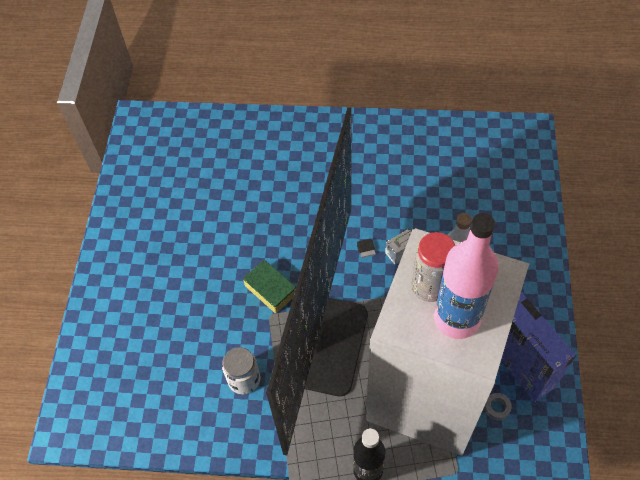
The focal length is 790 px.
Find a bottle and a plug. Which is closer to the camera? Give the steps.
Bottle: at (368, 456), depth ≈ 144.9 cm
Plug: at (366, 248), depth ≈ 185.5 cm
Comparison: 144.9 < 185.5
Closer to the camera: bottle
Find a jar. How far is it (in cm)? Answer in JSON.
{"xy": [430, 265], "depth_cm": 121.9}
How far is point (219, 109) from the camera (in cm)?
209.6
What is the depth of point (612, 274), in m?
2.73
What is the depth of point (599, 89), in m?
3.14
